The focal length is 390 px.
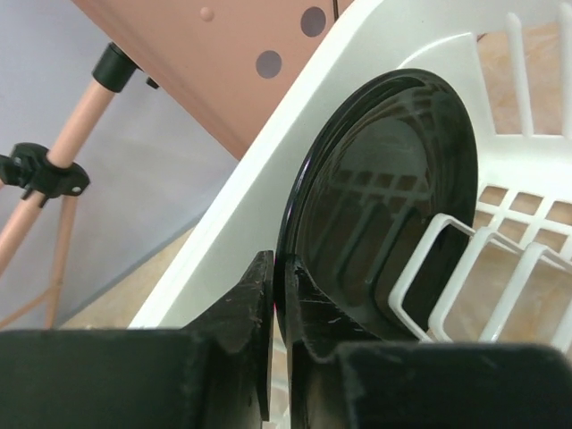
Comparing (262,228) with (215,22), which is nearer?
(262,228)

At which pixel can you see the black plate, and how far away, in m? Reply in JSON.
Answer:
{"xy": [385, 188], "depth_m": 0.186}

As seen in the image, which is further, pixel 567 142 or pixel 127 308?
pixel 127 308

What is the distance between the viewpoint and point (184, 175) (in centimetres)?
42.7

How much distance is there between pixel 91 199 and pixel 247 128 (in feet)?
0.734

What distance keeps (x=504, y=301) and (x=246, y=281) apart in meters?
0.129

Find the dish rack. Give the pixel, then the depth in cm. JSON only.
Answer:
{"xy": [536, 164], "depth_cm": 24.0}

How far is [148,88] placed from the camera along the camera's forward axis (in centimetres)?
35.4

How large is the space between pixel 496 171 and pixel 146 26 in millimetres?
242

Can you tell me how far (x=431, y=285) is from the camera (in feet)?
0.715

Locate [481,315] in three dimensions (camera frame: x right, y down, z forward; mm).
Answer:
(111, 57, 220)

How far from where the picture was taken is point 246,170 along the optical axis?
180 millimetres

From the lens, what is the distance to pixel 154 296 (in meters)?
0.173

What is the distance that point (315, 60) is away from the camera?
0.634ft

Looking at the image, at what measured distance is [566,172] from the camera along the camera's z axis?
22.9cm

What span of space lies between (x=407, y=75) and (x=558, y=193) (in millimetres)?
136

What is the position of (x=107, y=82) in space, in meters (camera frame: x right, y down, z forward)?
(-0.134, -0.099, 0.286)

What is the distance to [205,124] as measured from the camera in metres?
0.254

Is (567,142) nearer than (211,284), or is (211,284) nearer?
(211,284)
